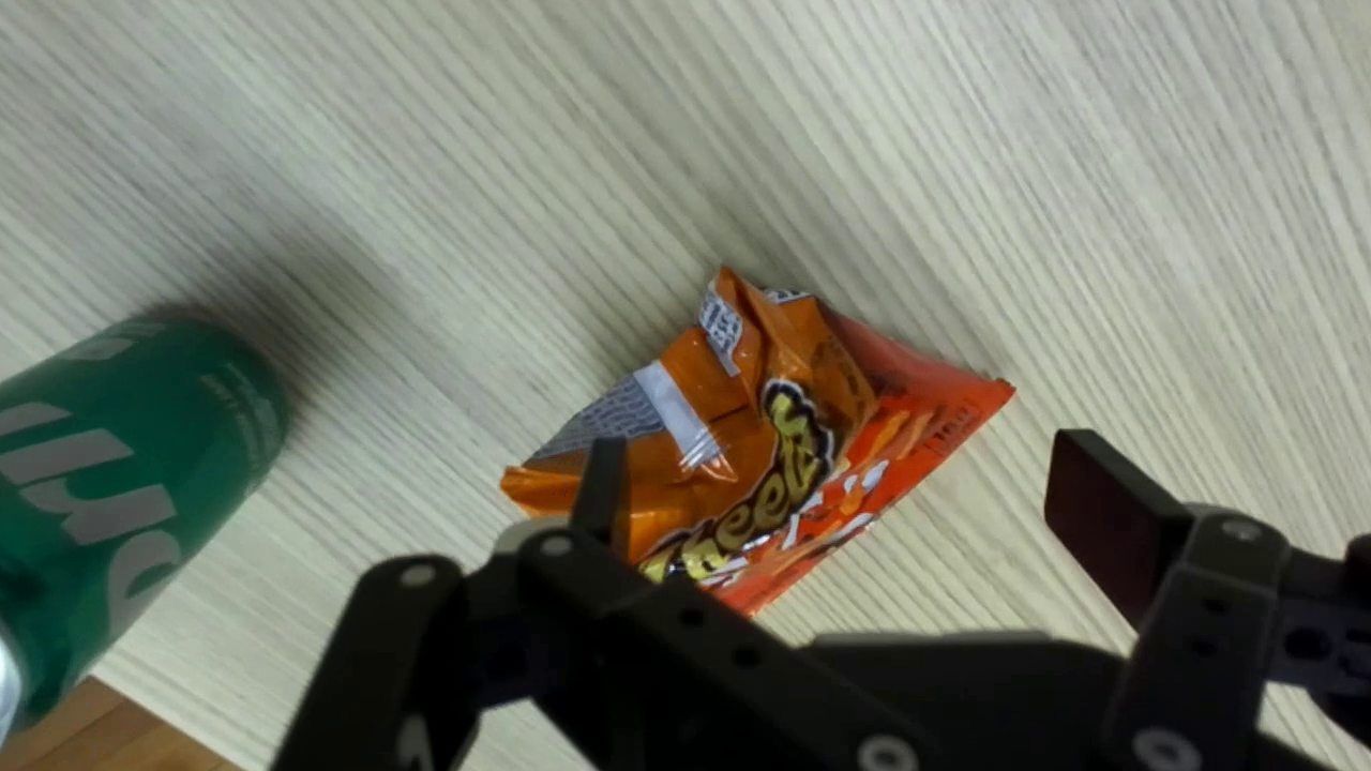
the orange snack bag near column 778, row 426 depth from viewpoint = 17.0 cm
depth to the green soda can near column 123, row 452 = 16.1 cm
